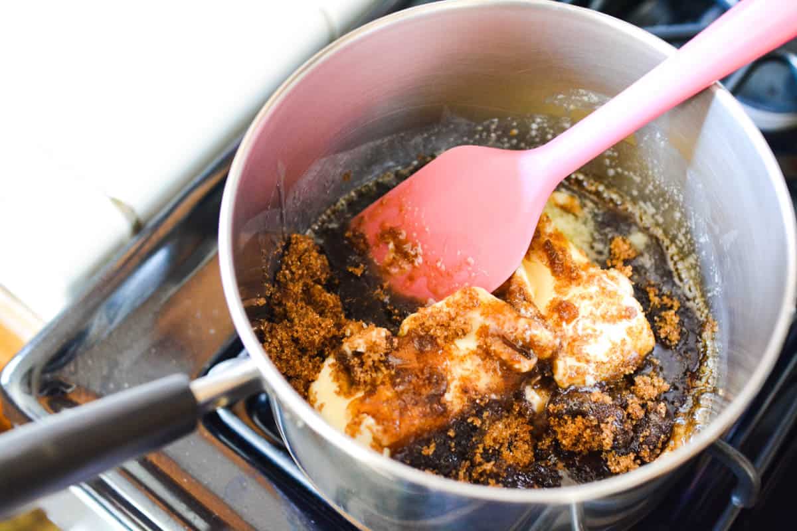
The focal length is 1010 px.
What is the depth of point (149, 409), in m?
0.23
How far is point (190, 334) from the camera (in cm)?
33.4
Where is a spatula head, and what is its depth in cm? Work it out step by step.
Location: (455, 222)
Endpoints: (375, 262), (544, 179)
Size in the image = √((544 − 375)² + (262 − 179)²) = 188 px
True size ≈ 6.3 cm
Depth = focal length × true size / size in the image = 1010 × 6.3 / 188 = 33.8 cm
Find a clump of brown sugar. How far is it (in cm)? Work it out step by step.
Location: (302, 314)
Endpoints: (300, 393), (303, 235)
Size in the image = √((303 − 300)² + (393 − 235)²) = 158 px
True size ≈ 5.0 cm
Depth = focal length × true size / size in the image = 1010 × 5.0 / 158 = 32.0 cm
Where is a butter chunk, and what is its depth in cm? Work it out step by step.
Location: (436, 368)
Endpoints: (326, 419), (541, 320)
Size in the image = √((541 − 326)² + (419 − 320)²) = 237 px
True size ≈ 7.1 cm
Depth = focal length × true size / size in the image = 1010 × 7.1 / 237 = 30.3 cm
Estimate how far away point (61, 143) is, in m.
0.30
